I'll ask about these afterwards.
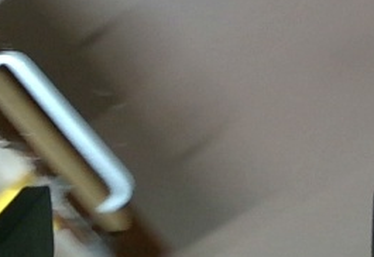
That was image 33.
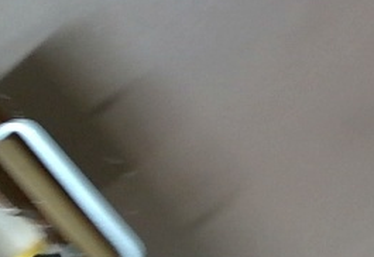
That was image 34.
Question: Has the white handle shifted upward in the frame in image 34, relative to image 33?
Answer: no

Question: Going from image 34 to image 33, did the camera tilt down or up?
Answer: down

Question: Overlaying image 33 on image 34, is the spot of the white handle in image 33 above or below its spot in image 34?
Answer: above

